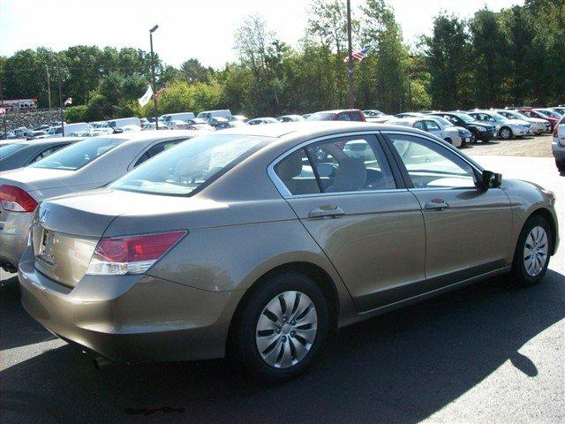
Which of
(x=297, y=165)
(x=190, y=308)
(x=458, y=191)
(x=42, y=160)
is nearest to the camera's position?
(x=190, y=308)

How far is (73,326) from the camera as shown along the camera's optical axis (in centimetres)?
330

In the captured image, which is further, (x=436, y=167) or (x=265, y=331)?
(x=436, y=167)

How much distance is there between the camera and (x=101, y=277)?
3213 mm

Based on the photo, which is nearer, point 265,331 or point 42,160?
point 265,331

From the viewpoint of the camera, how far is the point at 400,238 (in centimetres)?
421

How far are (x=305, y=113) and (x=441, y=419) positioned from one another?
59.3 m

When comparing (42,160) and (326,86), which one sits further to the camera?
(326,86)

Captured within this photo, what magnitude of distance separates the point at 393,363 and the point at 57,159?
4885mm

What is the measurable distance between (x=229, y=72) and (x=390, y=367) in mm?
68514

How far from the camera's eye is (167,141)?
23.5 ft

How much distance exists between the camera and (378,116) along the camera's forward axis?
4278cm

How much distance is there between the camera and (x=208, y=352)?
11.1ft

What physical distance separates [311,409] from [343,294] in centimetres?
83

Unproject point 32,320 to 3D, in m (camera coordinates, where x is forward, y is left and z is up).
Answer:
(5.21, 2.20, -0.95)

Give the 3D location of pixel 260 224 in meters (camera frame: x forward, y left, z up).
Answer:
(3.53, 0.13, -0.08)

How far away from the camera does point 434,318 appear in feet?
15.9

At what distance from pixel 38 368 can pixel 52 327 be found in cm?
78

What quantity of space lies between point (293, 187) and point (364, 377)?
4.25 feet

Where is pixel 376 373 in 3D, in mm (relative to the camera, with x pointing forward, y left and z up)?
(3836, -609, -1043)

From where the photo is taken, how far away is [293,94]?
64.4m

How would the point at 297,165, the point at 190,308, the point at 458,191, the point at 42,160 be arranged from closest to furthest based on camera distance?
the point at 190,308 → the point at 297,165 → the point at 458,191 → the point at 42,160

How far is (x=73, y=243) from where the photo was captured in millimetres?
3432
